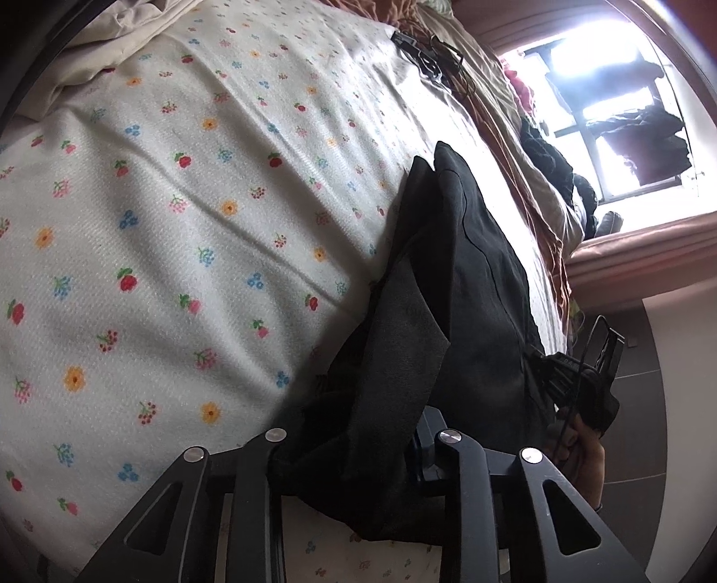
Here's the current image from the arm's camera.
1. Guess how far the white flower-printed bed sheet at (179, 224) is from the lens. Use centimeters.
Roughly 7.6 centimeters.
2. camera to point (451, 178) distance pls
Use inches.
Roughly 7.0 inches.
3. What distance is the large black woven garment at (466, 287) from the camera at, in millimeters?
Roughly 192 millimeters.
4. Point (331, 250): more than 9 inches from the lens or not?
Nope.
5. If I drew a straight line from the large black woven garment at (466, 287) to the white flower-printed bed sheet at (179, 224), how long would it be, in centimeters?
Roughly 18.2 centimeters.
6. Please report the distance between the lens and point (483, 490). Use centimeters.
Roughly 5.2 centimeters.
